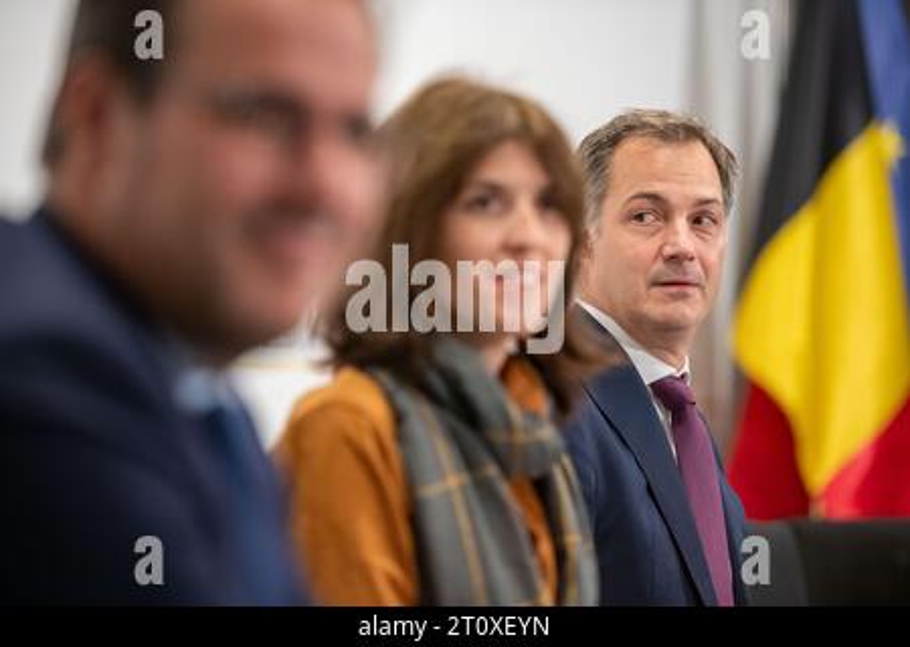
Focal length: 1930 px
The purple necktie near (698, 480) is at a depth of 2.16 metres.
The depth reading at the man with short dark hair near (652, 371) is 2.16 metres.
